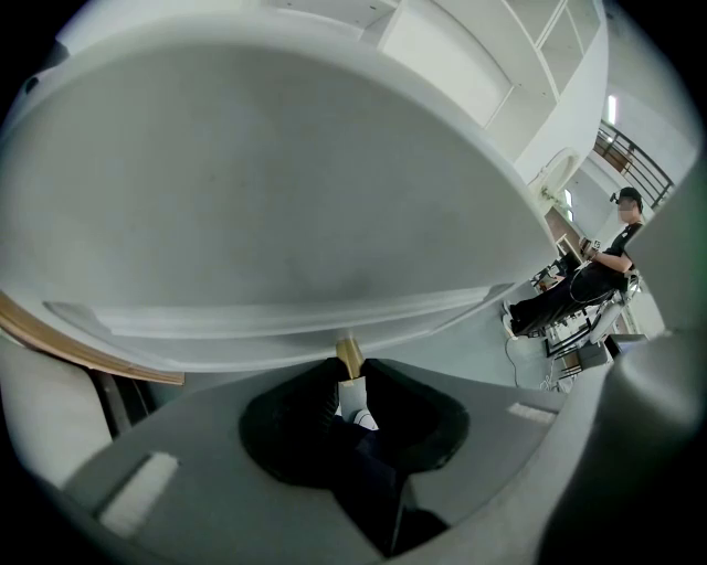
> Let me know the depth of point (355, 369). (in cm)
10.0 cm
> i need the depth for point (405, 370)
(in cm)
7.5 cm
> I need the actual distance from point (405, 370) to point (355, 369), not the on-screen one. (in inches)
1.5 in
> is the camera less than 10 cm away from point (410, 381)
yes
